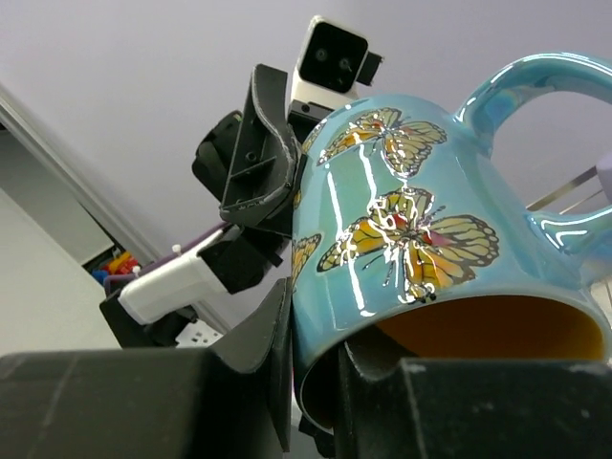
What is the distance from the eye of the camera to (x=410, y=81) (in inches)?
23.57

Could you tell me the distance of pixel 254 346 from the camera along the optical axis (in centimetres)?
8.1

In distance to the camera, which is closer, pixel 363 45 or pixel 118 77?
pixel 363 45

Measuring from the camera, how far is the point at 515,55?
56.1 cm

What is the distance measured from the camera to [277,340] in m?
0.086

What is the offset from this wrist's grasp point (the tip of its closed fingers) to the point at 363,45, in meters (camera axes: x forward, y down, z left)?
(0.110, -0.150, -0.036)

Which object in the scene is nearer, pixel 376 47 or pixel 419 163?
pixel 419 163

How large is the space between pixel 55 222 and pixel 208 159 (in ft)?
10.948

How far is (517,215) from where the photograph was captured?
4.27 inches

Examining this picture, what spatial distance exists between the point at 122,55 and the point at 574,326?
771 millimetres

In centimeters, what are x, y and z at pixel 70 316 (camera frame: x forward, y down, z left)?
(275.9, 60.5, 180.5)

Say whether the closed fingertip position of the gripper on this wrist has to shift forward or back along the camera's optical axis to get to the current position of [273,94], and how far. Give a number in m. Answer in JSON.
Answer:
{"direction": "forward", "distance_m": 0.061}

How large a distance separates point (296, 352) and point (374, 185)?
5.4 centimetres

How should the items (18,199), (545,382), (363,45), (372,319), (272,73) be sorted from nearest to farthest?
(545,382) → (372,319) → (272,73) → (363,45) → (18,199)

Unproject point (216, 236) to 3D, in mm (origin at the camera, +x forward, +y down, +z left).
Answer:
(388, 1, 100)

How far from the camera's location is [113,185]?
2.506ft

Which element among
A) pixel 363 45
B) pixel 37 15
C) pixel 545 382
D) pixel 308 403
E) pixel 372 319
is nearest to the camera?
pixel 545 382

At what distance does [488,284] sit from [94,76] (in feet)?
2.641

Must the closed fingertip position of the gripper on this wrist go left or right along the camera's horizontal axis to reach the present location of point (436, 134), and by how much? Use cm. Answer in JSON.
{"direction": "right", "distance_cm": 4.4}

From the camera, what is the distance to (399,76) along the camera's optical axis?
598mm

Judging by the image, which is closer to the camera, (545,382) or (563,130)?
(545,382)

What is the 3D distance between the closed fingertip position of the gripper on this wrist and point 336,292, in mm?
50

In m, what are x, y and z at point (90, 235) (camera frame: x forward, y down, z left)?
(3.160, 0.003, 1.892)

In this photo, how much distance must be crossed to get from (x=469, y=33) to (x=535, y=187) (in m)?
0.275

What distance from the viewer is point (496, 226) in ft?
0.327

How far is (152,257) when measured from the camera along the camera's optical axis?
2.635 feet

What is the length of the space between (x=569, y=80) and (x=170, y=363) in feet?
0.481
